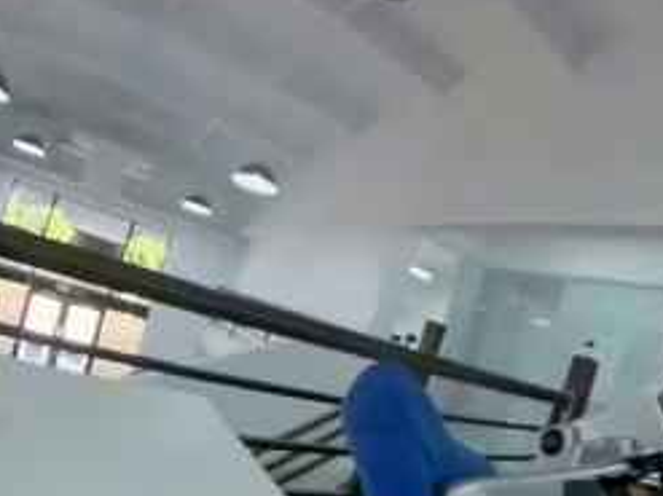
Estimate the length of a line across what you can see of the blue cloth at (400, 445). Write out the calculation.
True span ≈ 4.8 cm
Edges: (360, 480), (438, 414)
Span in pixels = sqrt((438 - 360)^2 + (480 - 414)^2) = 102 px
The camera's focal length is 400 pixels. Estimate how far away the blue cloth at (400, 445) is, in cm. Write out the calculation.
Depth = focal length * true span / span in pixels = 400 * 4.8 / 102 = 18.8 cm
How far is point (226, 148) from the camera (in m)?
6.109
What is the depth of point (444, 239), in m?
4.748
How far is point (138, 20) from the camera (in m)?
3.810
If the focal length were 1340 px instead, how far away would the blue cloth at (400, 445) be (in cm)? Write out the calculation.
Depth = focal length * true span / span in pixels = 1340 * 4.8 / 102 = 63.1 cm
